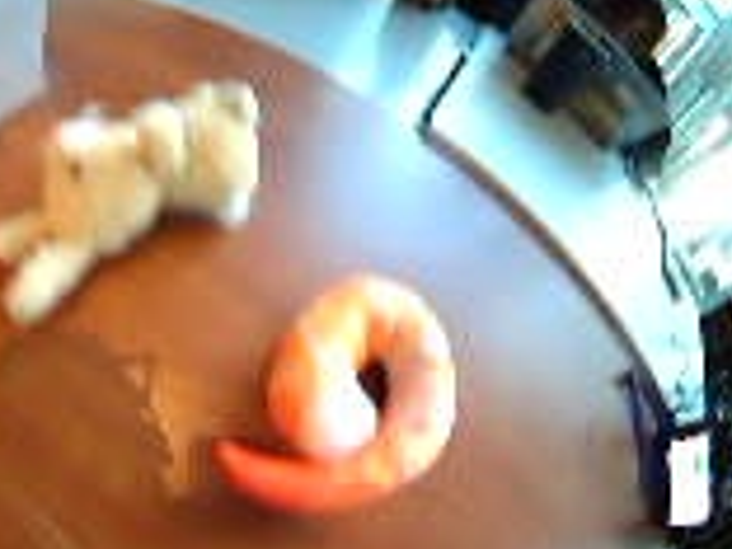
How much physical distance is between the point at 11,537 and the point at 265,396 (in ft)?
0.536

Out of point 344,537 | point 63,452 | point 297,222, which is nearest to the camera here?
point 63,452

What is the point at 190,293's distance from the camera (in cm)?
19.3

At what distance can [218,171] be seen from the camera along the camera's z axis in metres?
0.188

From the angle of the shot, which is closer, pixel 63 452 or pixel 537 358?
pixel 63 452

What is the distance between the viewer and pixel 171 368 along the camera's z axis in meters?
0.167

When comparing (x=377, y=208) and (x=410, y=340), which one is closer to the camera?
(x=410, y=340)

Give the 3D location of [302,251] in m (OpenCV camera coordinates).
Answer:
(-0.042, -0.017, 0.246)

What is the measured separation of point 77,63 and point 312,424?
376mm

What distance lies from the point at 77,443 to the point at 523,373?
1.109ft

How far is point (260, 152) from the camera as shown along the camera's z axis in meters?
0.274

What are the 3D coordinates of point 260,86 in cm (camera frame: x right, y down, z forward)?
(-8.6, -18.3, 31.7)

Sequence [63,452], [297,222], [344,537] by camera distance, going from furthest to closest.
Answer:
[297,222]
[344,537]
[63,452]

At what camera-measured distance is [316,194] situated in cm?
27.7

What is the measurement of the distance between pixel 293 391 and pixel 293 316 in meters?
0.067

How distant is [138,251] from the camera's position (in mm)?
188

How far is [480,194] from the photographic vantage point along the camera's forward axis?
39.4 cm

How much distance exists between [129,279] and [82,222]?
0.049 m

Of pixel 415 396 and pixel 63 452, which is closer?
pixel 63 452

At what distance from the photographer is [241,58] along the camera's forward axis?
1.088 ft

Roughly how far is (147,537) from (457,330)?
10.05 inches

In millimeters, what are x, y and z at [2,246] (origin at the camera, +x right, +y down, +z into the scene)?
(-187, -27, 124)

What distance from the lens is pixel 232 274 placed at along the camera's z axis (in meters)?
0.212
